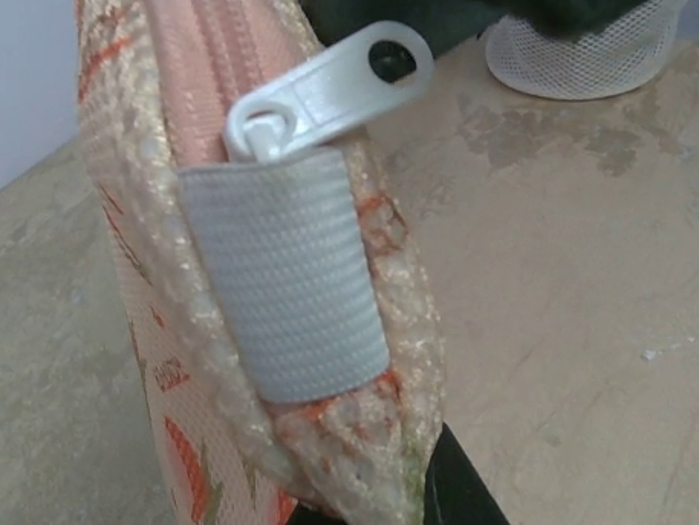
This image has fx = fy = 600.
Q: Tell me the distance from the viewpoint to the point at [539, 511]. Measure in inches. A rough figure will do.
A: The point at [539, 511] has a depth from the camera of 11 inches.
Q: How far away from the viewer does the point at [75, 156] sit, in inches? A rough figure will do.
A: From the viewpoint of this photo, the point at [75, 156] is 23 inches away.
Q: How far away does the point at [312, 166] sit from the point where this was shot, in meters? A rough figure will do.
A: The distance between the lens and the point at [312, 166] is 0.07 meters.
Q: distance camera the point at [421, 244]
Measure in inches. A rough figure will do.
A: The estimated depth of the point at [421, 244] from the camera is 16 inches.
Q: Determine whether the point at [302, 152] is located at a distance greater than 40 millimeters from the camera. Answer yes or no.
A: yes
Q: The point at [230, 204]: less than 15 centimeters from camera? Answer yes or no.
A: yes
